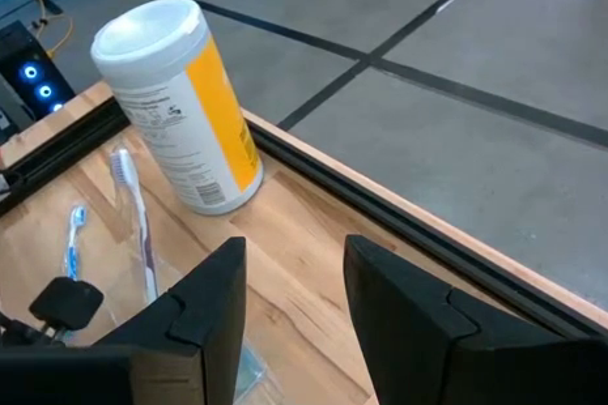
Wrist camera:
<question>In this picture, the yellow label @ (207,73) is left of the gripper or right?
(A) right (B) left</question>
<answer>(B) left</answer>
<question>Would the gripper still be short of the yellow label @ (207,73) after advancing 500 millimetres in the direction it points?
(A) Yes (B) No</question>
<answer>(B) No</answer>
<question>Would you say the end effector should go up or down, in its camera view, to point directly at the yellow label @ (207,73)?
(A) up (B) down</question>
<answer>(A) up</answer>
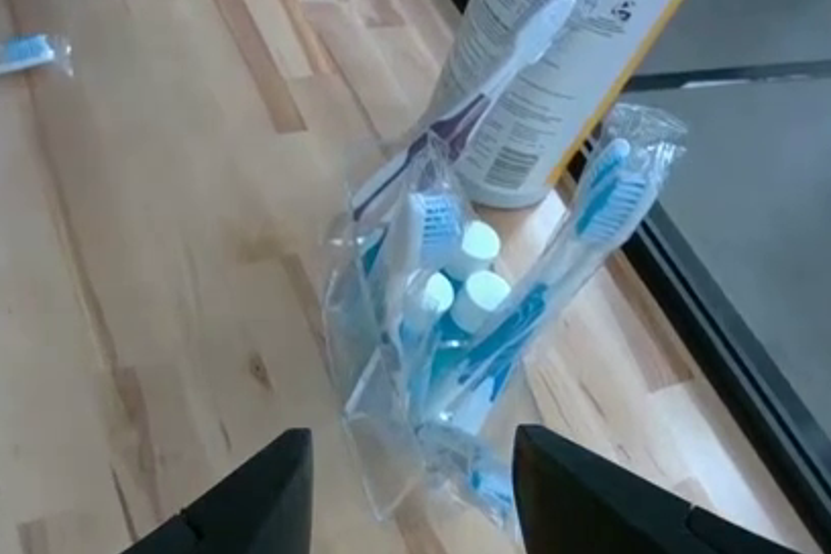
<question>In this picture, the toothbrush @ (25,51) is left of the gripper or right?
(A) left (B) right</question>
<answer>(A) left</answer>
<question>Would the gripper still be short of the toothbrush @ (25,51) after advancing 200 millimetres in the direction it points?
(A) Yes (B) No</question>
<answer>(A) Yes</answer>
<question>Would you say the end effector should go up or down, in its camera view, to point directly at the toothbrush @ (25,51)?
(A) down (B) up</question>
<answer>(B) up</answer>
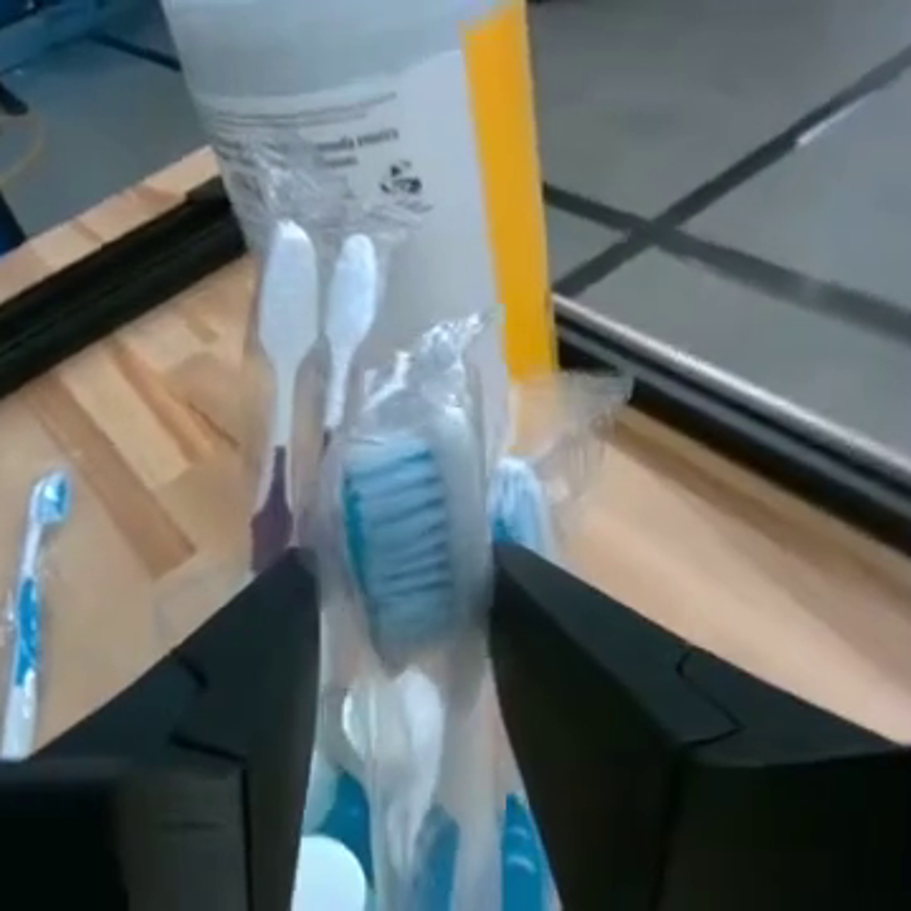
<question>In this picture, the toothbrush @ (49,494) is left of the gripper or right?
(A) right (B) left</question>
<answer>(B) left</answer>
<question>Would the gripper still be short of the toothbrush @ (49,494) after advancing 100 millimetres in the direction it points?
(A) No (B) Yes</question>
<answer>(B) Yes</answer>
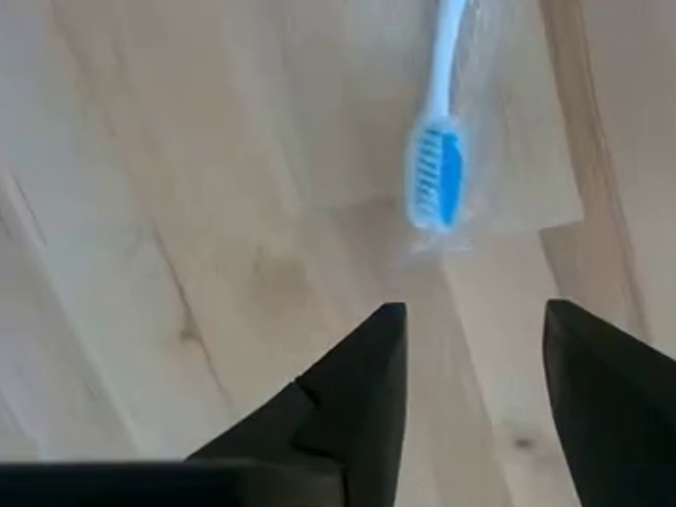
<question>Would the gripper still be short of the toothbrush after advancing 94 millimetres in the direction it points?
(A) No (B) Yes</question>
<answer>(A) No</answer>
